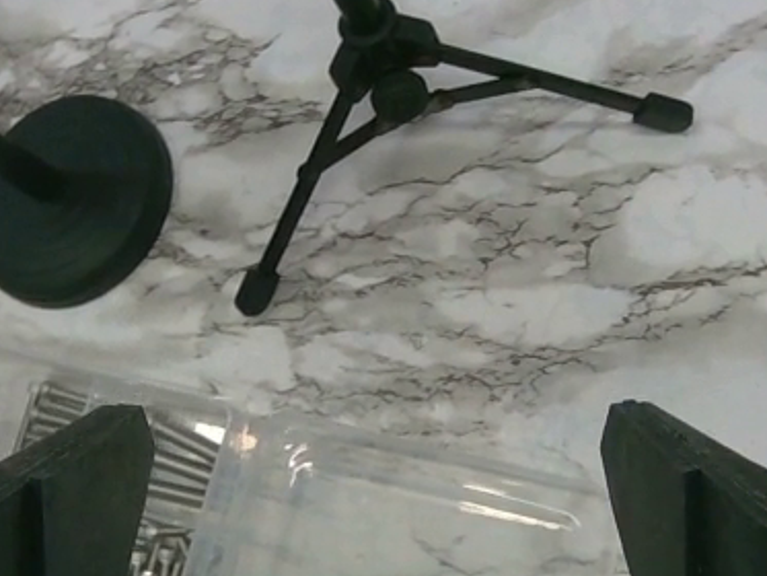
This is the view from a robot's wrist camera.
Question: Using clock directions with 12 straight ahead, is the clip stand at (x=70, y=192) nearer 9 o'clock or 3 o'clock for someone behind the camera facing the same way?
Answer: 9 o'clock

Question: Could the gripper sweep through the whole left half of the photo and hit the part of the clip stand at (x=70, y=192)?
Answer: yes

